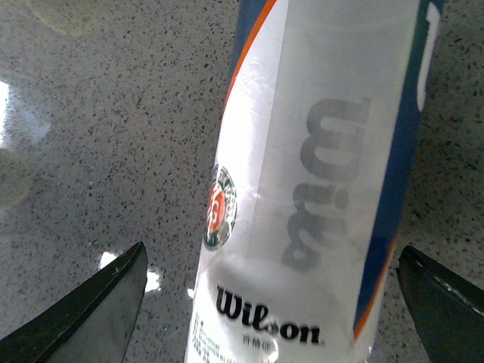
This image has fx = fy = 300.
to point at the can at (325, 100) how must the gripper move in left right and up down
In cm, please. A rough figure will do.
right: 1 cm / up: 5 cm

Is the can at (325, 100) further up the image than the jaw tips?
yes

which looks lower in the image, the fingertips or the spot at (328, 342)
the spot at (328, 342)

